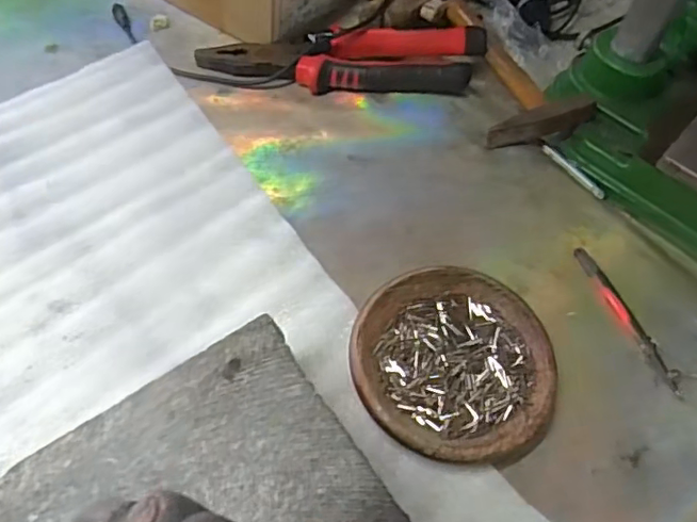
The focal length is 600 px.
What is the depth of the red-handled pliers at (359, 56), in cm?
46.8
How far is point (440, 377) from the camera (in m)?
0.326
